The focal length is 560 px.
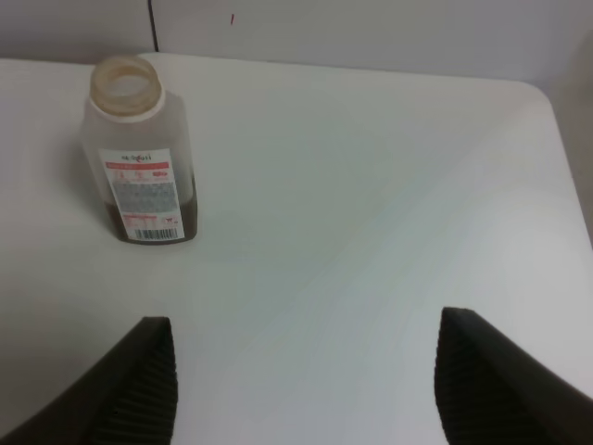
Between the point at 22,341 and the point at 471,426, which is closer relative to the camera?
the point at 471,426

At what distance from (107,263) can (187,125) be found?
14.8 cm

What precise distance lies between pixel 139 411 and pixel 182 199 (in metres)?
0.300

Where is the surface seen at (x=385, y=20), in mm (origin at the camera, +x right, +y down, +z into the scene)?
(82, -184, 505)

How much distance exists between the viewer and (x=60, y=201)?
0.450m

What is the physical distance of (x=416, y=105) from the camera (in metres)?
0.537

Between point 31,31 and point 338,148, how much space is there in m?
0.302

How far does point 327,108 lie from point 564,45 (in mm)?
228

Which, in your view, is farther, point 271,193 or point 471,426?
point 271,193

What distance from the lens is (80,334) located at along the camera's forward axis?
1.290ft

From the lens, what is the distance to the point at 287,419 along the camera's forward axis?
1.224ft

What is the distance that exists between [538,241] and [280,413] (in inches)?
10.11

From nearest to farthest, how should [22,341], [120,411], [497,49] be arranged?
[120,411] → [22,341] → [497,49]

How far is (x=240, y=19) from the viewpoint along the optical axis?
19.93 inches

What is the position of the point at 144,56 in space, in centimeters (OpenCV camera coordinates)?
(-14.4, -16.3, 54.0)

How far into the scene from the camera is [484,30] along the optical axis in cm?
51.0

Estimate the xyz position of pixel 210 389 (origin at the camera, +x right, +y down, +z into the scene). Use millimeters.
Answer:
(-57, 111, 380)

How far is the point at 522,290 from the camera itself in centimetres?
44.1

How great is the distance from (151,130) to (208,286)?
5.54 inches

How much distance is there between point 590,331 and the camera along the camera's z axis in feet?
1.401

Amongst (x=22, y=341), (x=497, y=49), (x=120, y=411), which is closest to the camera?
(x=120, y=411)

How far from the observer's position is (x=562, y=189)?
0.498 m
